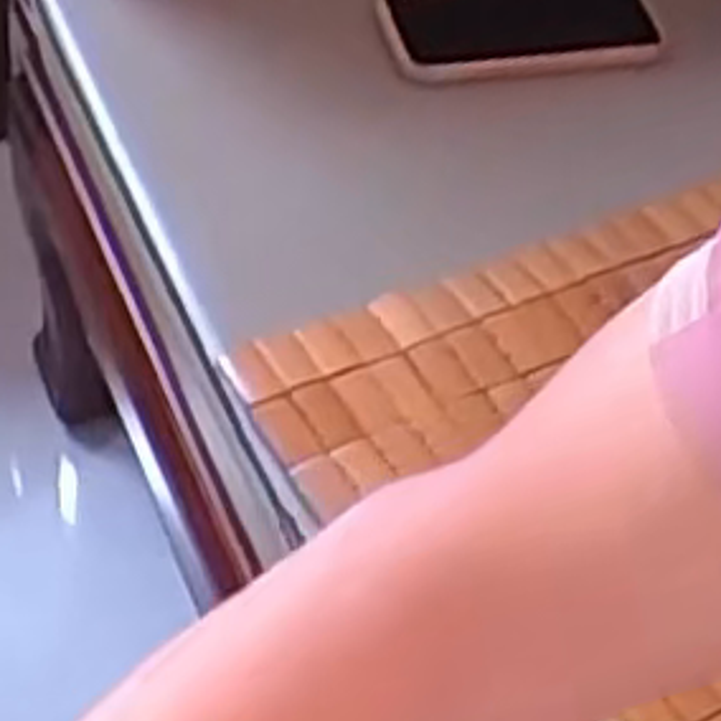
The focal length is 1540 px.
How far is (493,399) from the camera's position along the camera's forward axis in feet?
2.42

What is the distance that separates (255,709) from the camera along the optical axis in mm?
342

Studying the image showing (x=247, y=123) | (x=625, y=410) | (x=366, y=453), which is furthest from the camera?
(x=247, y=123)

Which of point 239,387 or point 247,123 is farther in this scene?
point 247,123

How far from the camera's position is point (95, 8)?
92.4cm

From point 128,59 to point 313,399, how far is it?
29.3cm

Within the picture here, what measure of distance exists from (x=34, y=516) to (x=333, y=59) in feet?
1.76

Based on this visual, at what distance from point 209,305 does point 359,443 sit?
24.7 centimetres

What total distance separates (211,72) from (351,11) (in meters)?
0.10

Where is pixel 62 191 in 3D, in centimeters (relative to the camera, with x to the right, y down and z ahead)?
(-19.2, -10.8, 99.7)

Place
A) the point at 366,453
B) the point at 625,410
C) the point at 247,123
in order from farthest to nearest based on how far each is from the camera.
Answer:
the point at 247,123, the point at 366,453, the point at 625,410

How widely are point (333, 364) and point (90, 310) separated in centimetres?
39.2

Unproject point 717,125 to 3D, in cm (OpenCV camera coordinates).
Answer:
(21.8, -14.3, 95.9)

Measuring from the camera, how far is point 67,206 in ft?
3.30

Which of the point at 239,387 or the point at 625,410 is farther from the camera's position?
the point at 239,387

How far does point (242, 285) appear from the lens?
93.0 cm

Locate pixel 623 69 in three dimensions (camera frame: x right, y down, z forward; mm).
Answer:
(157, -173, 937)

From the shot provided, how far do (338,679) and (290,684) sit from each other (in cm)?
1.1

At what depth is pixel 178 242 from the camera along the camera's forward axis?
36.00 inches

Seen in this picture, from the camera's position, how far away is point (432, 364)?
2.469 ft

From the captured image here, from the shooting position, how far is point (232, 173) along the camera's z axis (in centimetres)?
91.5

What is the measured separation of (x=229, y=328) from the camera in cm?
94.3
